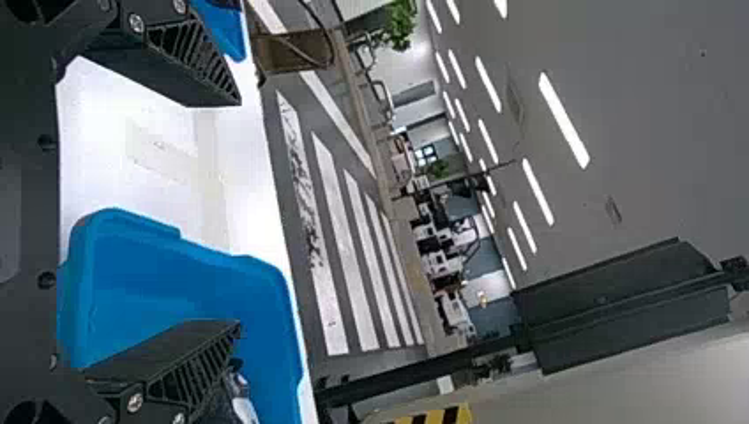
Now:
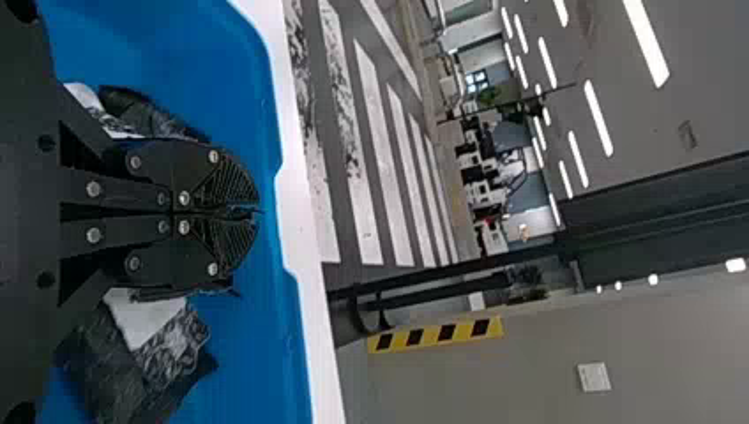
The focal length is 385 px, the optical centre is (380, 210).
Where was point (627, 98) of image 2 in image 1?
[560, 175]
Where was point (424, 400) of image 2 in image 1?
out of view
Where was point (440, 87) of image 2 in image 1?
[393, 164]
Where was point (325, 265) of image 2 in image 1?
hidden
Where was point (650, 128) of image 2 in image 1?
[583, 201]
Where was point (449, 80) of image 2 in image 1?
[400, 157]
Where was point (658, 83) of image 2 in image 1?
[582, 165]
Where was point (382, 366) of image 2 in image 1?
out of view
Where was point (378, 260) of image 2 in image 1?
[344, 349]
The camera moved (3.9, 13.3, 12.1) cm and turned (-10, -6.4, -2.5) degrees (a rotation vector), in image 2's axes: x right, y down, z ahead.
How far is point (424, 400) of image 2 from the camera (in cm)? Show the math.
Match in image 1: out of view, so can't triangulate
Estimated depth ≈ 212.3 cm
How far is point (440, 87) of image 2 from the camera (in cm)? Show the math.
Match in image 1: (393, 164)
Lens distortion: small
Without the rotation = (393, 164) rotated by (10, 6.4, 2.5) degrees = (441, 94)
Shift in y = 94 - 87 = 7 px, too small to triangulate
Estimated depth ≈ 750.8 cm
